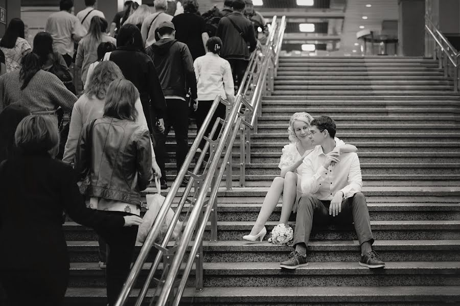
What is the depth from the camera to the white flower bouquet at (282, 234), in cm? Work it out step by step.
Opposite edges: (268, 239), (292, 238)
Real size across the view: about 20.1 cm
Size in the image = sqrt((292 - 268)^2 + (239 - 238)^2) = 24 px
Focal length: about 560 px
Distance = focal length * real size / size in the image = 560 * 20.1 / 24 = 469.0 cm
